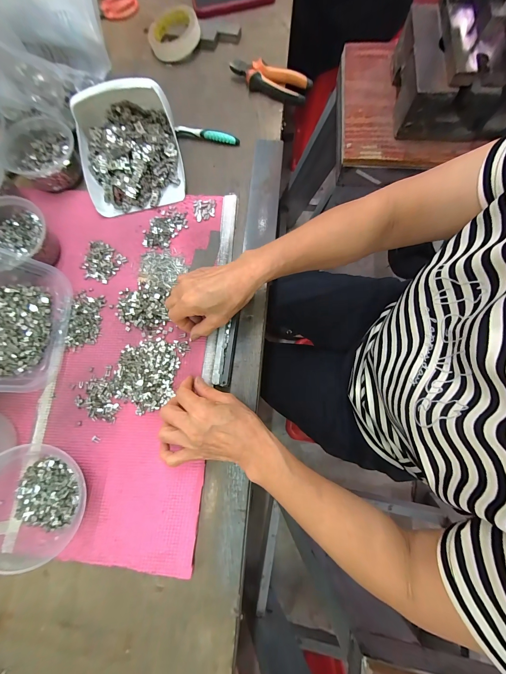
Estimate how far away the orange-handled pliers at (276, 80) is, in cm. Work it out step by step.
Opposite edges: (230, 62), (309, 89)
Physical span parallel to the image plane ≈ 15.2 cm
Span in pixels = √((309 − 230)² + (89 − 62)²) = 83 px
Focal length ≈ 260 px
Depth = focal length × physical span / span in pixels = 260 × 15.2 / 83 = 47.6 cm
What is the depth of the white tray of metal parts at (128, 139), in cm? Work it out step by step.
Opposite edges: (112, 80), (141, 210)
Physical span parallel to the image plane ≈ 20.9 cm
Span in pixels = √((141 − 112)² + (210 − 80)²) = 133 px
Depth = focal length × physical span / span in pixels = 260 × 20.9 / 133 = 40.9 cm
